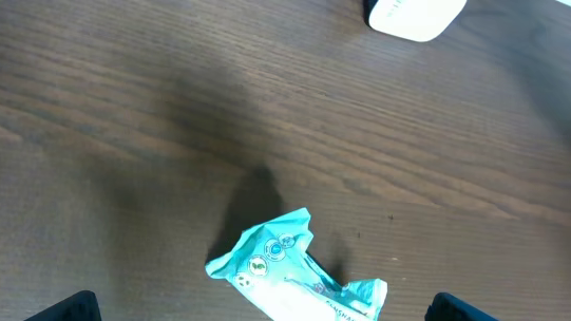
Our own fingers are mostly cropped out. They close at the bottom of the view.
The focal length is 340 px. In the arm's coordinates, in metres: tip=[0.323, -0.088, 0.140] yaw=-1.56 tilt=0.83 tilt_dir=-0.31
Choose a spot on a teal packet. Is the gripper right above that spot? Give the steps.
Teal packet: pixel (325, 312)
Spot straight below the gripper: (186, 307)
Gap right in the picture ≈ 0.079 m
Gap up in the picture ≈ -0.002 m
Picture right, in the arm's axes = (cos(yaw), sin(yaw)) = (cos(-1.56), sin(-1.56)) = (0.011, -1.000)
Picture up, in the arm's axes = (-sin(yaw), cos(yaw)) = (1.000, 0.011)
Move = gap right * picture right + gap up * picture up = 0.079 * (0.011, -1.000) + (-0.002) * (1.000, 0.011) = (-0.001, -0.079) m
Target = tip + move = (0.323, -0.088) + (-0.001, -0.079) = (0.322, -0.167) m
Length of the move = sqrt((-0.001)^2 + (-0.079)^2) = 0.079 m
Lined up (within 0.02 m)? 0.079 >= 0.02, so no
